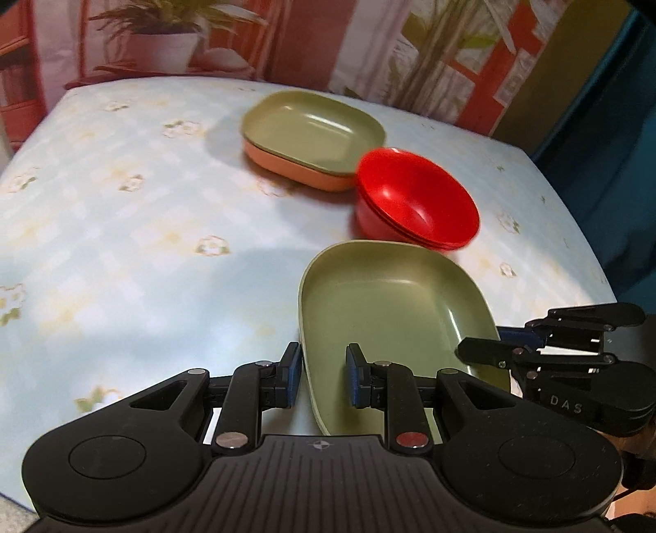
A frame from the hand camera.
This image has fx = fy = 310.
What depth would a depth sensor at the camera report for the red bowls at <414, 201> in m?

0.297 m

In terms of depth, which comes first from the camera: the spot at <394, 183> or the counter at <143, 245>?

the counter at <143, 245>

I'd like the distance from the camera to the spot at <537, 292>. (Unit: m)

0.312 m

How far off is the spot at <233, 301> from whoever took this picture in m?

0.208 m

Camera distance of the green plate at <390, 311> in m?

0.208 m

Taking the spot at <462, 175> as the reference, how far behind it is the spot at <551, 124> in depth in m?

0.201 m

